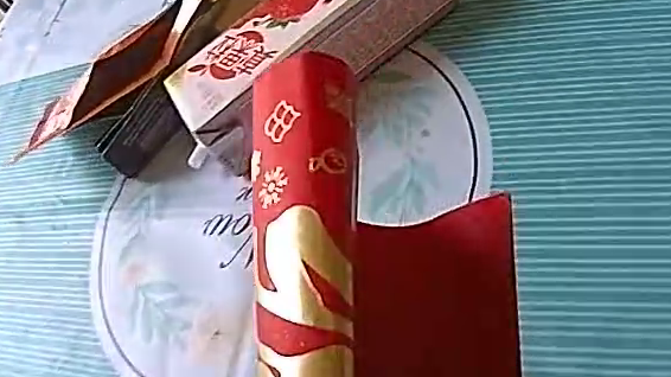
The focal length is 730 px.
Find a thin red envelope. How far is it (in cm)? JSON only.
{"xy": [311, 319], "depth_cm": 9.7}
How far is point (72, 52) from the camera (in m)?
0.481
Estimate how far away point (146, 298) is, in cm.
33.3
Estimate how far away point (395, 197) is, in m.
0.296
